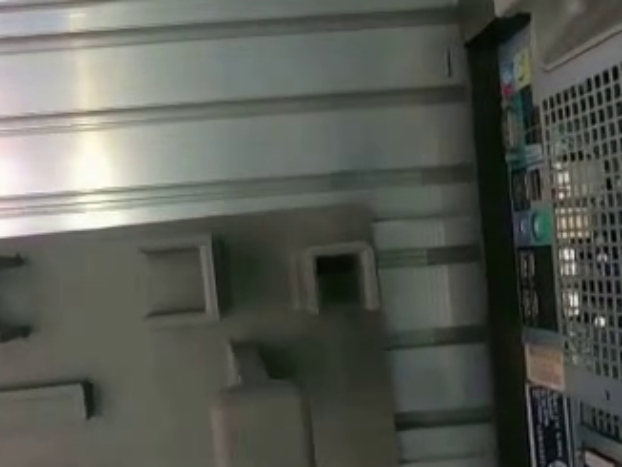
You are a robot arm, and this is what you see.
Find the depth of the spot at (580,380).
Answer: 31.0cm
the depth at the spot at (481,429)?
Answer: 37.9cm
Checking: how far is the spot at (428,75) from my camera right now?
Answer: 37.9cm
What is the distance between the camera and the spot at (542,193)?
Answer: 33.2cm
